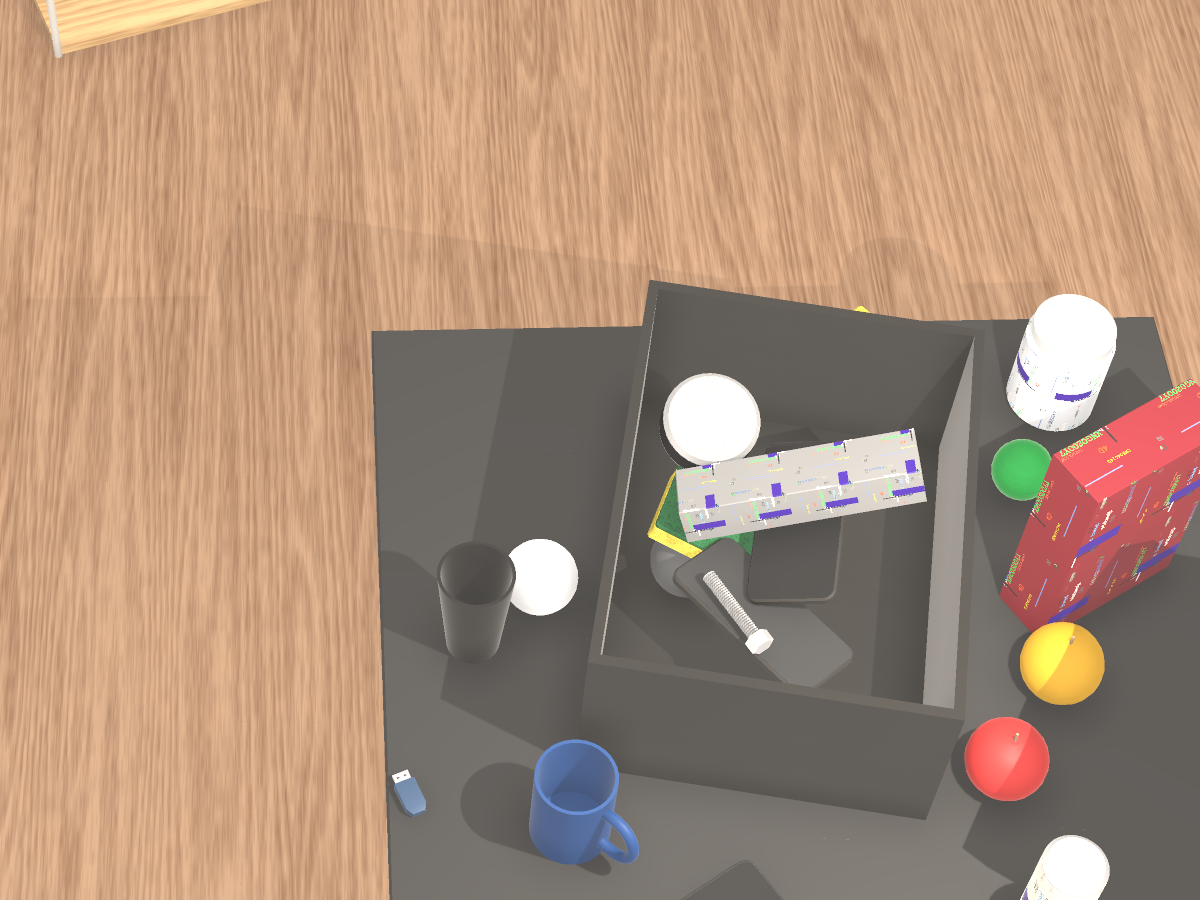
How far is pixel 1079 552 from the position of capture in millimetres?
2023

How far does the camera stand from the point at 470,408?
7.364ft

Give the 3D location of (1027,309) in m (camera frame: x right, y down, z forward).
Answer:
(0.565, -0.186, 3.174)

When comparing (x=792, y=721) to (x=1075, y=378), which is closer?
(x=792, y=721)

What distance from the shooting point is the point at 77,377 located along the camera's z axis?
2996 mm

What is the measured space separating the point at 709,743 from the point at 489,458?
38.7 cm

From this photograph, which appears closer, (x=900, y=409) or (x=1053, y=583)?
(x=1053, y=583)

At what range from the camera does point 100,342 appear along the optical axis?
3031 millimetres

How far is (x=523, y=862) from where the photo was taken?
1976 mm

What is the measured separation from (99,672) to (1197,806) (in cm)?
129.2

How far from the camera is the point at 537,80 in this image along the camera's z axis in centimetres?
335.5

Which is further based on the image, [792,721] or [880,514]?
[880,514]

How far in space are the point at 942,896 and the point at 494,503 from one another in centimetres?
53.4

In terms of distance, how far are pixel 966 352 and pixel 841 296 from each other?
3.388 ft

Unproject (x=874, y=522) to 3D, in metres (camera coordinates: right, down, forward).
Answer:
(0.251, 0.066, 2.198)

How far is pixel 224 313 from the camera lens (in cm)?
307.3

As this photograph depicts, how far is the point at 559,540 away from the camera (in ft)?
7.10
